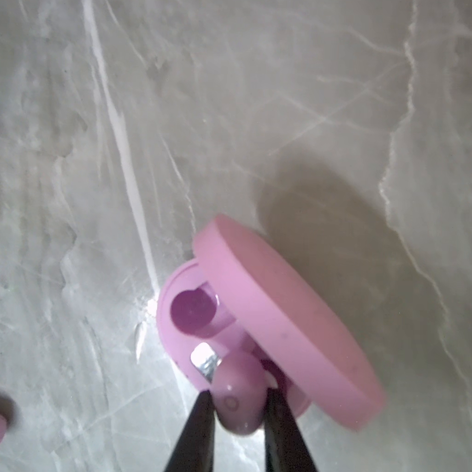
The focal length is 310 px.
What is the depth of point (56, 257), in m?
0.129
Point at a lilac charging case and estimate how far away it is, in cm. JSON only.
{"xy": [237, 300], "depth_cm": 6.4}
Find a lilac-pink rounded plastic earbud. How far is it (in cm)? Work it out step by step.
Location: (240, 385)
Edge pixels: (210, 387), (266, 397)
Size in the image = √((266 - 210)² + (397 - 387)²) = 57 px
True size ≈ 1.5 cm
Depth = focal length × true size / size in the image = 310 × 1.5 / 57 = 8.2 cm
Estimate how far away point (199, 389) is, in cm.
9.9
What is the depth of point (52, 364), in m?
0.133
